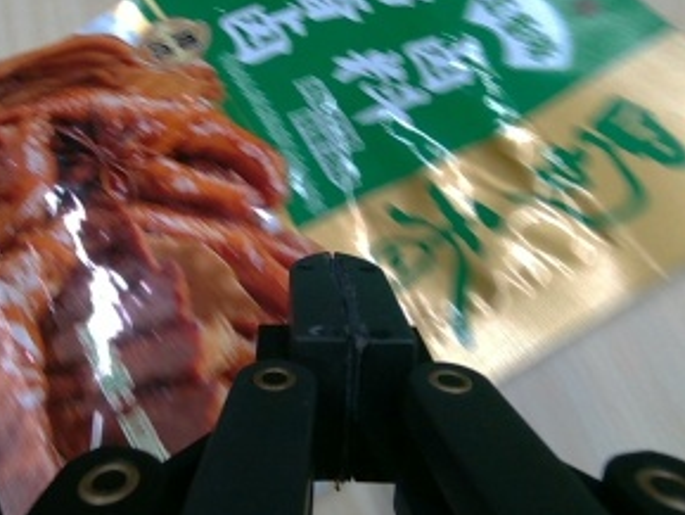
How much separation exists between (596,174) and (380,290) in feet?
0.35

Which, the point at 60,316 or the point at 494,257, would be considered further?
the point at 494,257

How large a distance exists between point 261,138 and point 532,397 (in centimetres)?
10.3

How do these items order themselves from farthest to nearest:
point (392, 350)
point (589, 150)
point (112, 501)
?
point (589, 150)
point (392, 350)
point (112, 501)

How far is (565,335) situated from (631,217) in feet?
0.14

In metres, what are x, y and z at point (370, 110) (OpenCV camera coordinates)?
(0.008, -0.045, 0.160)

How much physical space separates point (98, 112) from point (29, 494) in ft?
0.35

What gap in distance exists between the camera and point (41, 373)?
0.413 ft

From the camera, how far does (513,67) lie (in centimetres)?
17.2

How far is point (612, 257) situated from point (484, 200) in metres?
0.04

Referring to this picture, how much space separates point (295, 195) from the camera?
14.6 cm

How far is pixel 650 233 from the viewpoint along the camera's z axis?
16.3 centimetres

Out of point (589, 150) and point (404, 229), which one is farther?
point (589, 150)

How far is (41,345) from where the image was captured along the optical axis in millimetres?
128

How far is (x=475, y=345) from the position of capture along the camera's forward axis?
14.4 cm

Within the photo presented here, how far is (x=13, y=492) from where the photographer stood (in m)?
0.12

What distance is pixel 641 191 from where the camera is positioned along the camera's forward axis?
16.8cm

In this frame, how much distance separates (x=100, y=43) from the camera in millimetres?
157

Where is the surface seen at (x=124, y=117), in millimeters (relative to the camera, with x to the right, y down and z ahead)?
(-65, -42, 146)

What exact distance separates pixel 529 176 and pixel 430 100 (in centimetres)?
3.8

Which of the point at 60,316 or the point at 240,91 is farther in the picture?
the point at 240,91

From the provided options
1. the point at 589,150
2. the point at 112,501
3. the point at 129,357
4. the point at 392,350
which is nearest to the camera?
the point at 112,501

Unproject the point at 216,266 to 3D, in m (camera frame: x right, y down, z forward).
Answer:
(-0.034, 0.003, 0.134)
